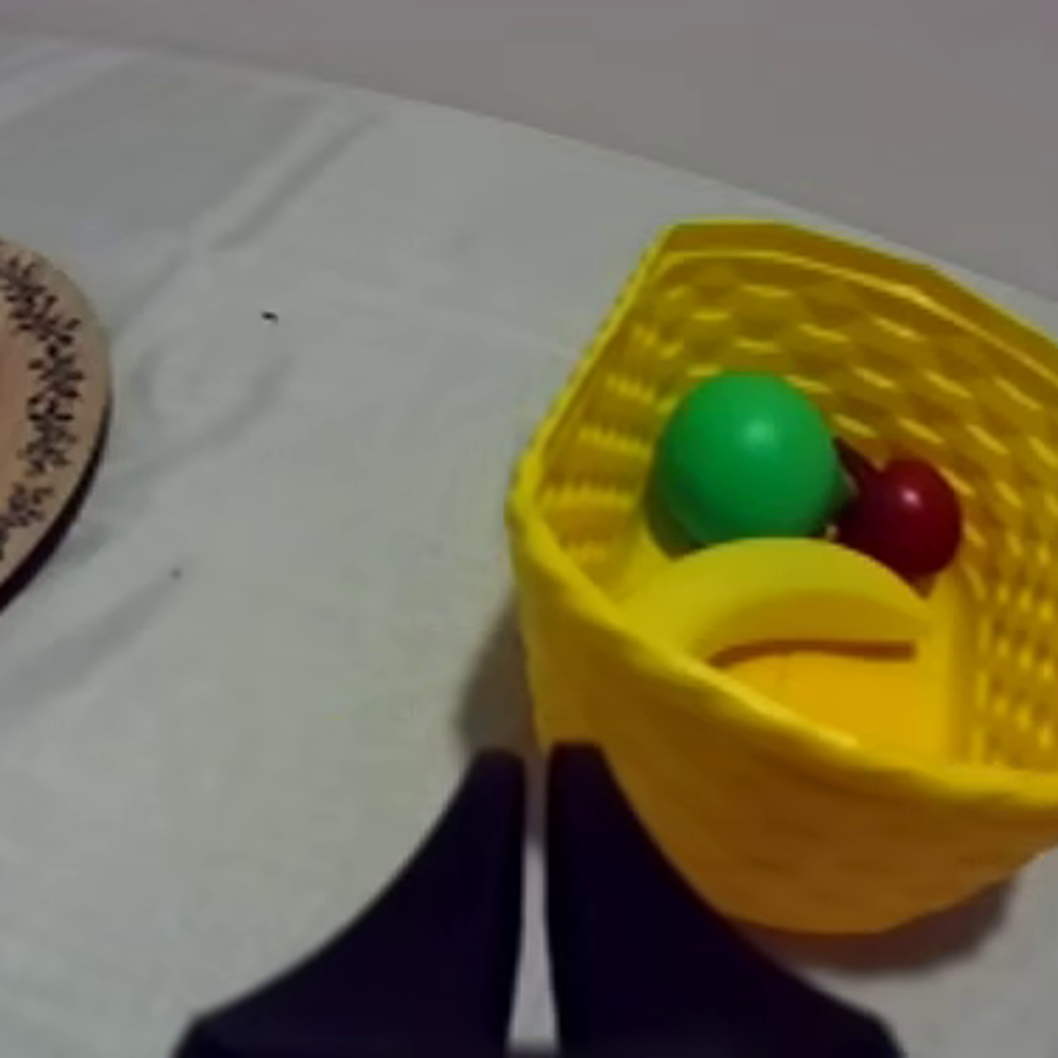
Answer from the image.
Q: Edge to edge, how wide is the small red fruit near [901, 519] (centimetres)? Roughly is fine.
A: 4 centimetres
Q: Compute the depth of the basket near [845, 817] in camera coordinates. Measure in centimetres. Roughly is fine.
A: Somewhere near 23 centimetres.
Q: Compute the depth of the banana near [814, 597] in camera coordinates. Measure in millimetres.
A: I'd estimate 354 millimetres.
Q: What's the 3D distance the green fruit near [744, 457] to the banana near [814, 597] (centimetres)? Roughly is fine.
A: Looks like 5 centimetres.
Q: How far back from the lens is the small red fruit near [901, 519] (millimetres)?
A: It's about 377 millimetres away.
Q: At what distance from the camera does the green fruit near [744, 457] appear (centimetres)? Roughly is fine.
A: It's 36 centimetres away.
